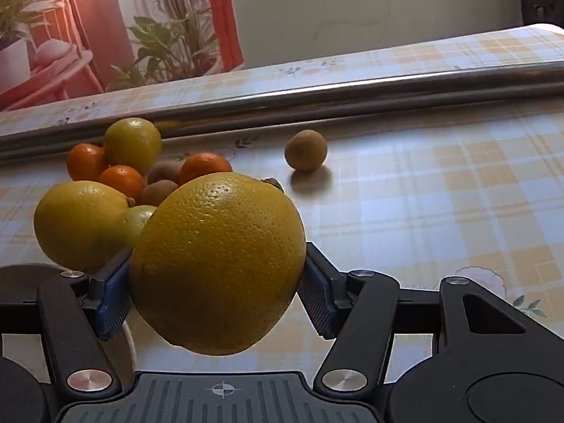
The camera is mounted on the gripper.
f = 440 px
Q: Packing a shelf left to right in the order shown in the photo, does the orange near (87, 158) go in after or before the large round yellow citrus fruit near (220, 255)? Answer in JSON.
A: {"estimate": "before"}
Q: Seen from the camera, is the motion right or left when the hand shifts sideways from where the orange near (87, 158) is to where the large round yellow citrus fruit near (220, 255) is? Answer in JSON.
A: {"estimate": "right"}
